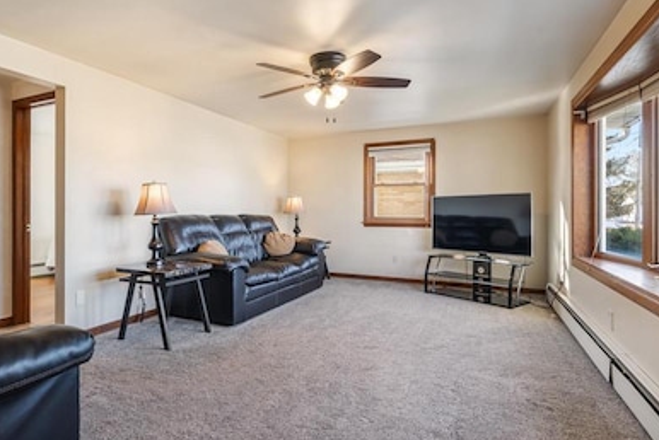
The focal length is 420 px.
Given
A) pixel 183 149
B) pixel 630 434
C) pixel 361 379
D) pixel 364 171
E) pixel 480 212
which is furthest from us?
pixel 364 171

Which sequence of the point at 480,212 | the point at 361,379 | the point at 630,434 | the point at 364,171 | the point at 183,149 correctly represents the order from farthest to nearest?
the point at 364,171 → the point at 480,212 → the point at 183,149 → the point at 361,379 → the point at 630,434

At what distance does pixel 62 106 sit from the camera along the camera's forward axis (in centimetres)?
334

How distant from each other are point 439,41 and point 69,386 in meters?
3.12

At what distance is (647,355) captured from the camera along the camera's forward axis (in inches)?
96.1

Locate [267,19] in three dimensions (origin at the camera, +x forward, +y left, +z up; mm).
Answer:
(2679, 420, 1302)

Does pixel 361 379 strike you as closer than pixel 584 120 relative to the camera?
Yes

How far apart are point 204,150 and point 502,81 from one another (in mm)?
3385

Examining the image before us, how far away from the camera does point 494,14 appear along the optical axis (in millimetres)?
2781

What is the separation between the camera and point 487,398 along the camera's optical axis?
8.70 feet

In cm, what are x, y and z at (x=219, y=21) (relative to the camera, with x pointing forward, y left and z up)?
(269, 74, 131)

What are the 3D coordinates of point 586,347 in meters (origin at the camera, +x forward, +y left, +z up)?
(3.48, -1.91, -0.95)

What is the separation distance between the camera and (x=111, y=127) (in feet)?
12.4

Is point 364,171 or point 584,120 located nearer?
point 584,120

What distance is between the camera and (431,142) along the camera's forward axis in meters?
6.42

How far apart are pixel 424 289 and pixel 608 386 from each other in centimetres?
315

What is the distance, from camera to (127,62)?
11.2 feet

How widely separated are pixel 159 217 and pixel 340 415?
294 cm

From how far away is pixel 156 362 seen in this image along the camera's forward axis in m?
2.97

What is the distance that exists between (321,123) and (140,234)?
2999mm

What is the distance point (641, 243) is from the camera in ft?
11.1

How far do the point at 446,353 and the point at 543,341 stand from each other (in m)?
0.96

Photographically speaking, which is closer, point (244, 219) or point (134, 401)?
point (134, 401)
